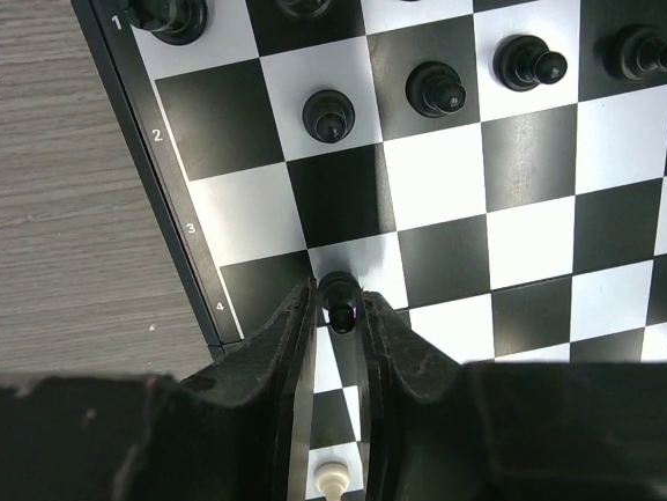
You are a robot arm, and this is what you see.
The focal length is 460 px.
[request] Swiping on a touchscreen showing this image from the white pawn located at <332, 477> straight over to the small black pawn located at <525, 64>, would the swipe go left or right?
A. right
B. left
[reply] A
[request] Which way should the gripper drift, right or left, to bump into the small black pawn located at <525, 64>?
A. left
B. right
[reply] B
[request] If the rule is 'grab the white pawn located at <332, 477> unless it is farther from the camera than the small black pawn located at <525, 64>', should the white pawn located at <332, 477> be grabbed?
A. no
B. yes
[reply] A
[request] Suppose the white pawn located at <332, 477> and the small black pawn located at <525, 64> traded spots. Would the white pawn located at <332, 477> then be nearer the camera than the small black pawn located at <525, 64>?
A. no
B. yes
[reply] B
